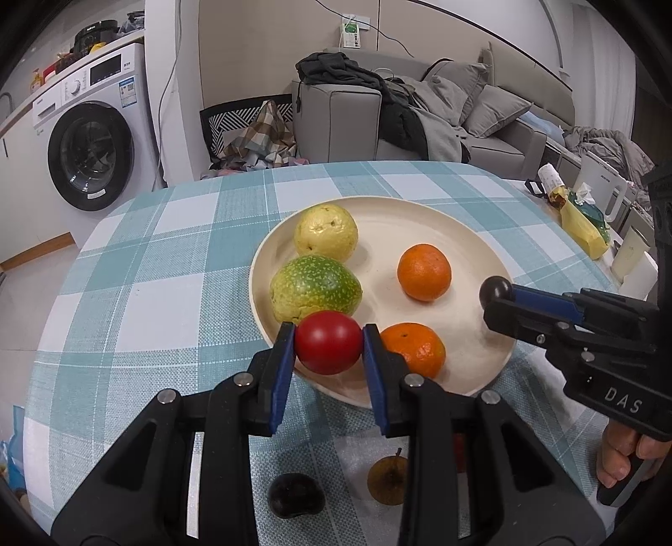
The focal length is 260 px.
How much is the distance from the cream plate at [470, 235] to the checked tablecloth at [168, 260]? 28.0 centimetres
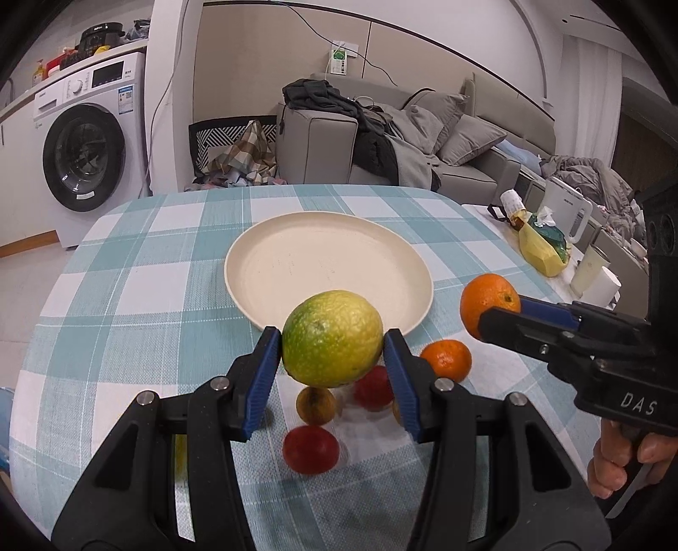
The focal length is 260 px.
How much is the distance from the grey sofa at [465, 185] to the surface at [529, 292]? 109.6 centimetres
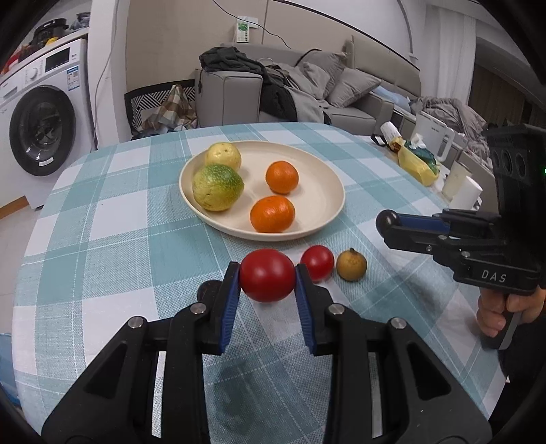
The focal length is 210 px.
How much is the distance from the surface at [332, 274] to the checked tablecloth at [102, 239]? 23.8 centimetres
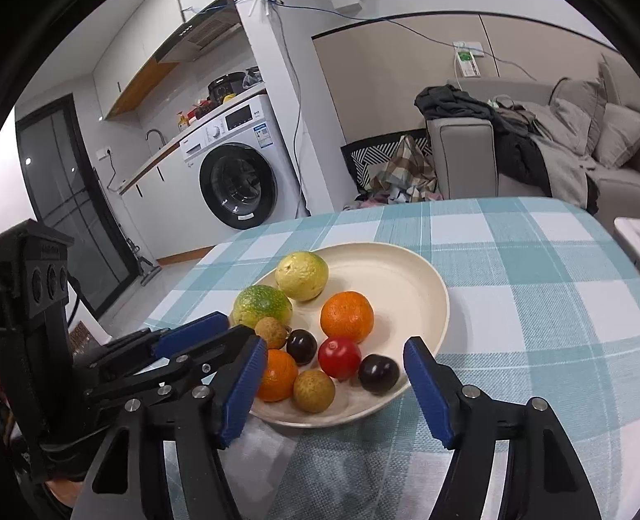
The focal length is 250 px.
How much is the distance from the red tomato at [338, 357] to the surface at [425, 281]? 10.1 centimetres
